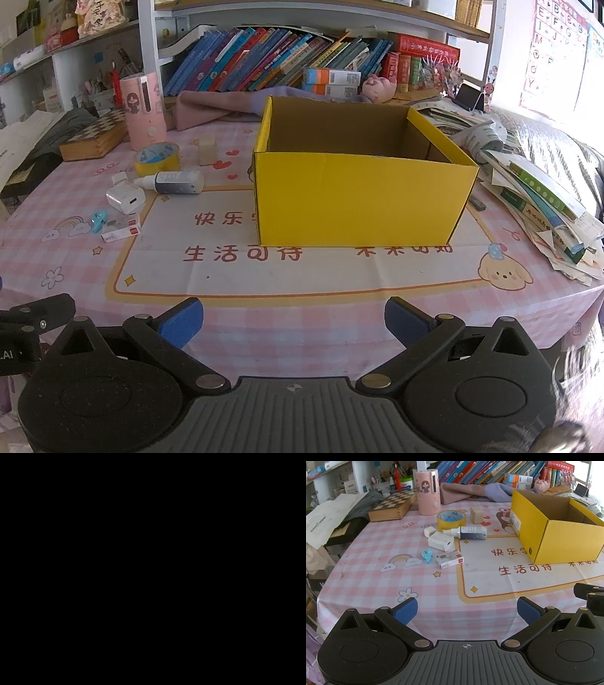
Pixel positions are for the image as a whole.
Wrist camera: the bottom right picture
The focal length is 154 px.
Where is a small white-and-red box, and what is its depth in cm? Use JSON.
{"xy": [450, 559], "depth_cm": 32.7}
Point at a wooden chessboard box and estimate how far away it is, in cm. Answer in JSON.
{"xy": [393, 506], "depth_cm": 49.5}
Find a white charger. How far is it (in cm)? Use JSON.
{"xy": [440, 541], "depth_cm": 36.1}
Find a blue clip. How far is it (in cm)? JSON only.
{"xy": [427, 555], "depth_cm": 34.5}
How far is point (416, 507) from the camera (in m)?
0.581
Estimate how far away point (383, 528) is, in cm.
46.8
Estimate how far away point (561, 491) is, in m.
0.627
